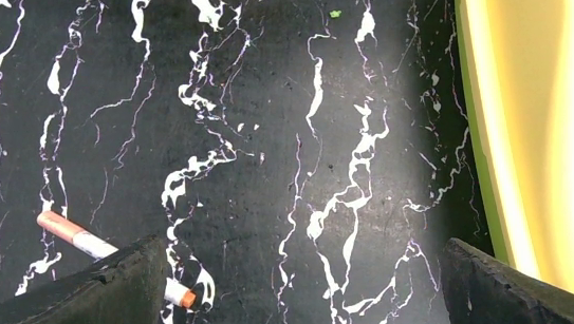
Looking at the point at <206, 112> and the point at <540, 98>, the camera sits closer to the point at <540, 98>.
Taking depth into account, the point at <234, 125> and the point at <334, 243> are 11.5 centimetres apart.
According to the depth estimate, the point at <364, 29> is 36.6 centimetres from the camera.
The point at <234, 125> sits 34.8 centimetres from the camera.
